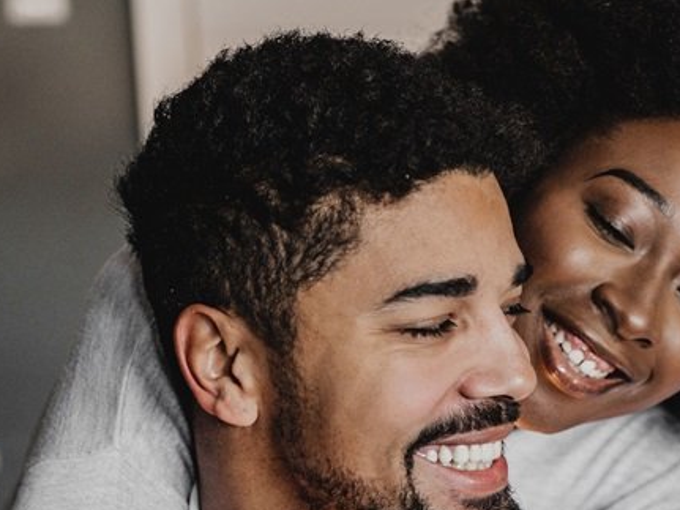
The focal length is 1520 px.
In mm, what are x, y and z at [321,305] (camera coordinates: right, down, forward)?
(-15, 40, 1207)

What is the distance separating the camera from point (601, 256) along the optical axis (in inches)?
58.3

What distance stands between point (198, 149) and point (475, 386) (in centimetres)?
30

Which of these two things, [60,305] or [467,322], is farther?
[60,305]

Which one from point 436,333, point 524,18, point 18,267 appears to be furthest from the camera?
point 18,267

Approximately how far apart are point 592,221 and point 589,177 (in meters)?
0.05

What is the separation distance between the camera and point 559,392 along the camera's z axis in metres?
1.51

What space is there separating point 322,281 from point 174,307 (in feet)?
0.51

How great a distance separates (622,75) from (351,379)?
1.82ft

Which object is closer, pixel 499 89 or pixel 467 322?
pixel 467 322

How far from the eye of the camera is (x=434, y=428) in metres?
1.18

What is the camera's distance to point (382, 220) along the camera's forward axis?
121cm

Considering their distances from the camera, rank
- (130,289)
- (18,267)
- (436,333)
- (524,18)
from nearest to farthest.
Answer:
(436,333)
(130,289)
(524,18)
(18,267)

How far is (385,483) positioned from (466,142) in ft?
0.93

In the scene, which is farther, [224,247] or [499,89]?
[499,89]

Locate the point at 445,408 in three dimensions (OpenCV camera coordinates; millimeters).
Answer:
(82, 119, 1181)

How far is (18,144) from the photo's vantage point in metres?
2.84

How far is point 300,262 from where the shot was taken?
1.21 metres

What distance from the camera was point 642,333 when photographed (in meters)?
1.47

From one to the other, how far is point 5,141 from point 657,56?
5.12ft

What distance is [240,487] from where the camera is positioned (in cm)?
130

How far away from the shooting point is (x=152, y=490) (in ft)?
4.22

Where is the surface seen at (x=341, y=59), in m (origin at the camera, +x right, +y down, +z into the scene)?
(0.00, -0.16, 1.23)
